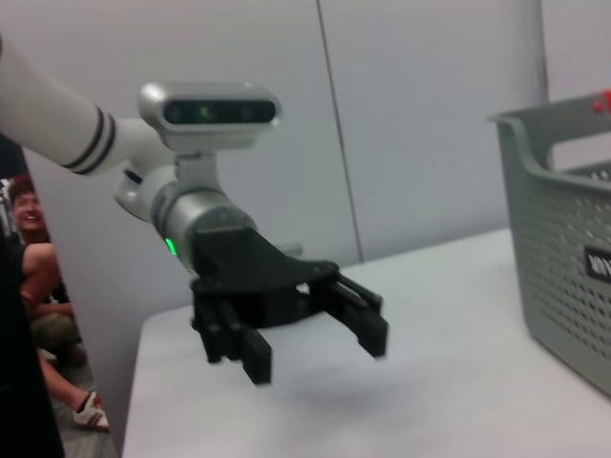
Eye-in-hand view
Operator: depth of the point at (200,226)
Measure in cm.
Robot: 43.6
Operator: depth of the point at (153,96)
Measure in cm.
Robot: 39.8
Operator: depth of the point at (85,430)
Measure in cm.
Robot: 183.4
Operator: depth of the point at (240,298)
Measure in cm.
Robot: 39.5
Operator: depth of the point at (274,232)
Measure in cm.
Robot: 84.8
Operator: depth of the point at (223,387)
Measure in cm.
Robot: 54.2
